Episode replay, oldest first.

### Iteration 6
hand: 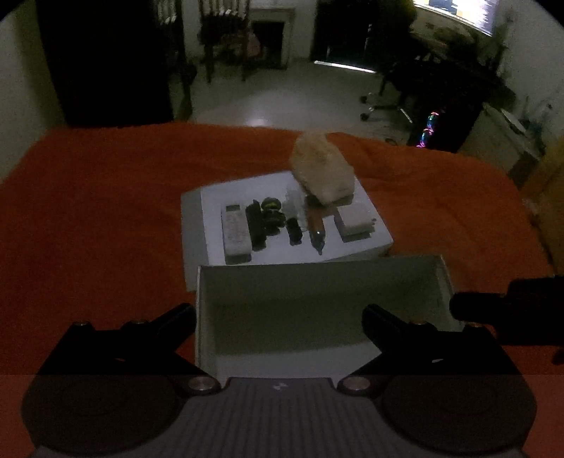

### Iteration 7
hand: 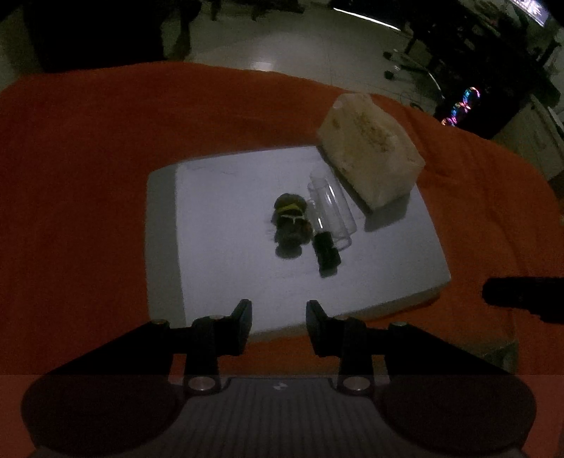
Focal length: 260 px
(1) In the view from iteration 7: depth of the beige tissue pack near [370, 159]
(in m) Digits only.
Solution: 0.294
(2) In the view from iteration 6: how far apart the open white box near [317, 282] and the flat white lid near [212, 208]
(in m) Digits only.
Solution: 0.281
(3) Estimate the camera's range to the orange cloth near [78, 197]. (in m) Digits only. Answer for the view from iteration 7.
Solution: 0.301
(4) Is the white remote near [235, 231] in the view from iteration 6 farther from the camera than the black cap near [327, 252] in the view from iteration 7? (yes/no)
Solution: Yes.
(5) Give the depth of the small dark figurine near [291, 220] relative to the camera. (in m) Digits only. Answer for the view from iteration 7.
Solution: 0.298
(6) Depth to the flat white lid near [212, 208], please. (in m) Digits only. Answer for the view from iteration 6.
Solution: 0.530
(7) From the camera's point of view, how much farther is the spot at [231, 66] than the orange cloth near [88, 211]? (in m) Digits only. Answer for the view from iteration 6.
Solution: 1.617
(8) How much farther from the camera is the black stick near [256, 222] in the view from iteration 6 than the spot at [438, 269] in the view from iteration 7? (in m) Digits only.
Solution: 0.166
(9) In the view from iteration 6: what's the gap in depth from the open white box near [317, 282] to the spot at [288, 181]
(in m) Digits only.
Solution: 0.207
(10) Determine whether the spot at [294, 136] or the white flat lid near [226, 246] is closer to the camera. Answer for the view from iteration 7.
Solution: white flat lid near [226, 246]
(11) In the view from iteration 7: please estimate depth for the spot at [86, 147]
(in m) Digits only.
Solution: 0.331
